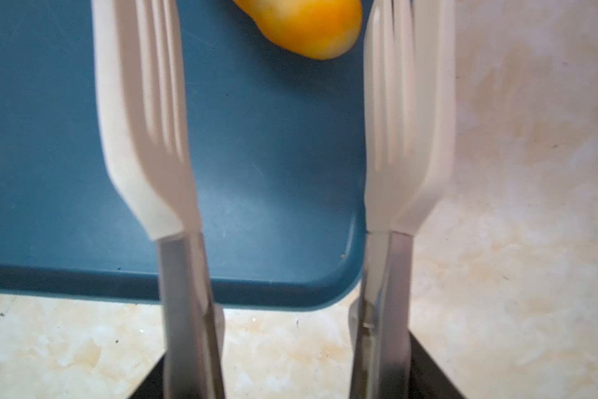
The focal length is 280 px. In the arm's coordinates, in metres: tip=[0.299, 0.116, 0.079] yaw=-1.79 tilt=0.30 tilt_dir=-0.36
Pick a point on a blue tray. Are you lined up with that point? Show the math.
Blue tray: pixel (9, 215)
Where the gripper would land: (281, 241)
Gap right in the picture: about -0.147 m
Gap up in the picture: about 0.015 m
Picture right, in the arm's axes = (cos(yaw), sin(yaw)) = (cos(-1.79), sin(-1.79)) = (-0.217, -0.976)
Picture up, in the arm's axes = (-sin(yaw), cos(yaw)) = (0.976, -0.217)
Move = gap right * picture right + gap up * picture up = -0.147 * (-0.217, -0.976) + 0.015 * (0.976, -0.217) = (0.047, 0.140) m
Goal = tip + move = (0.299, 0.116) + (0.047, 0.140) = (0.346, 0.256) m
Length of the move = sqrt(0.047^2 + 0.140^2) = 0.148 m
Lined up (within 0.02 m)? 0.148 >= 0.02, so no
